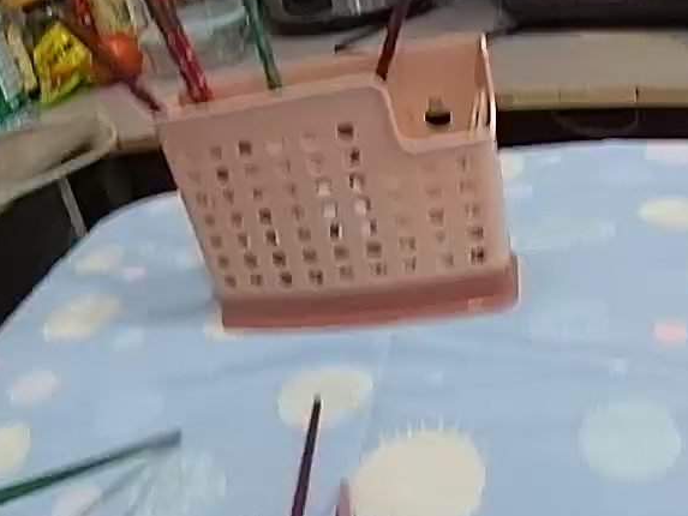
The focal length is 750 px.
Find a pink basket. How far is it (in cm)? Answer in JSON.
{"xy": [342, 195], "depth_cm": 39.7}
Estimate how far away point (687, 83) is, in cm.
60.1
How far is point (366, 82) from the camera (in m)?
0.35
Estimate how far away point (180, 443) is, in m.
0.39
